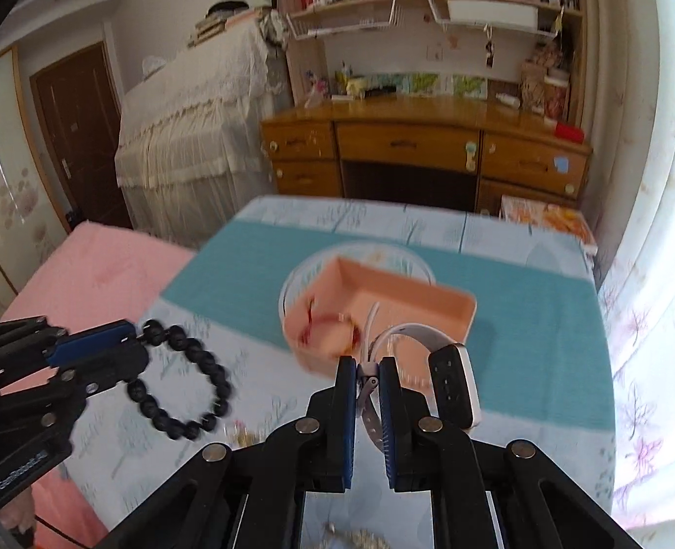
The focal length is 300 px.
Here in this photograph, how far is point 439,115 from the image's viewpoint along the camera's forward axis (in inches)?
32.08

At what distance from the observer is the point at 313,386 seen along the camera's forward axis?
29.3 cm

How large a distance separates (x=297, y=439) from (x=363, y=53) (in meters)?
1.59

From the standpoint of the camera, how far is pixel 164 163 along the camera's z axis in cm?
139.1

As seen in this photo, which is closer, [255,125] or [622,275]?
[622,275]

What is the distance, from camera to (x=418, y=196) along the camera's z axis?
1037mm

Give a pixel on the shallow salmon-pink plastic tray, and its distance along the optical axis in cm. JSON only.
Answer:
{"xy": [455, 307], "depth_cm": 31.4}

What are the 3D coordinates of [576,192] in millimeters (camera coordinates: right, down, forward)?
(712, -266, 673)

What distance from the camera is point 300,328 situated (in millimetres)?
332

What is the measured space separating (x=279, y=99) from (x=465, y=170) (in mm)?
904

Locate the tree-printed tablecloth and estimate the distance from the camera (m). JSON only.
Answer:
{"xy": [538, 300], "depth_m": 0.319}

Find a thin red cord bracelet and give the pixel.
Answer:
(324, 324)

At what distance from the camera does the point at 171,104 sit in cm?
129.5

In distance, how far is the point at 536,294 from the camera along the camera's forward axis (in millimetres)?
327

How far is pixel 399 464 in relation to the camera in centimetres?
6.2

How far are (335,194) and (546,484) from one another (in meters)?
1.18

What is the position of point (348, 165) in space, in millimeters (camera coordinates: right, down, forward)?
(36, -411, 1080)

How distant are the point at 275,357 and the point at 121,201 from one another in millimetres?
3316

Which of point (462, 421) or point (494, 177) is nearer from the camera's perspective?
point (462, 421)

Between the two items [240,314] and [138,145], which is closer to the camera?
[240,314]
